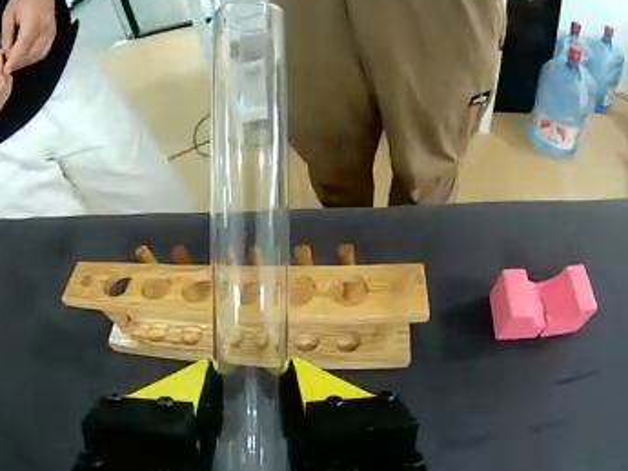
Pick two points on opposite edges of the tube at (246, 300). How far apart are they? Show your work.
Actual size ~ 1.9 cm
Edge pixels: (213, 300), (286, 300)
Size in pixels = 286 - 213 = 73 px
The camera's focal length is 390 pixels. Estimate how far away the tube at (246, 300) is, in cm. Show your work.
Distance from the camera = focal length * actual size / size in pixels = 390 * 1.9 / 73 = 10.2 cm
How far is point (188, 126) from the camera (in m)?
1.897
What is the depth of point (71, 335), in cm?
32.1
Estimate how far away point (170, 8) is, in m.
2.927
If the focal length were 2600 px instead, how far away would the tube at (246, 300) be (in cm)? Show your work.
Distance from the camera = focal length * actual size / size in pixels = 2600 * 1.9 / 73 = 67.7 cm
